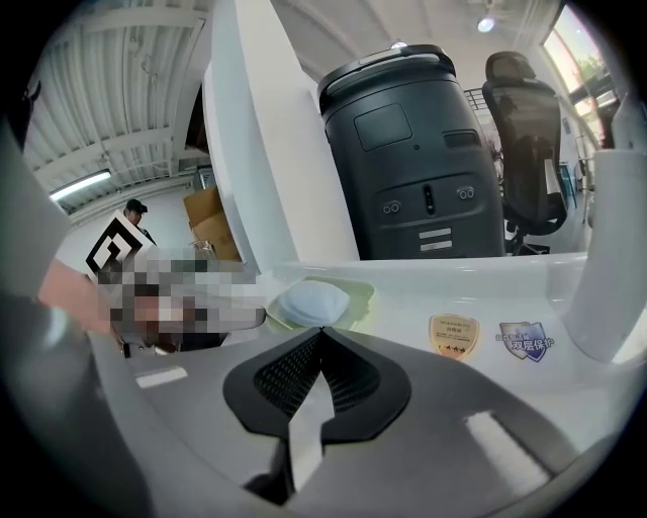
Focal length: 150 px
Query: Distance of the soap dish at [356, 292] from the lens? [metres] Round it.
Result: roughly 0.15 metres
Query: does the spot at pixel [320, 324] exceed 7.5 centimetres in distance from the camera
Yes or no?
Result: yes
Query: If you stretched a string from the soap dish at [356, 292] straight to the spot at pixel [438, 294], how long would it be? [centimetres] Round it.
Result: roughly 8 centimetres
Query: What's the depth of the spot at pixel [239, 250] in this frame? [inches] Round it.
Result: roughly 46 inches
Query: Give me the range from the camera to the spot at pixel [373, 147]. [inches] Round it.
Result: roughly 16 inches
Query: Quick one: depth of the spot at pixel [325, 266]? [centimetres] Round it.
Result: roughly 22 centimetres
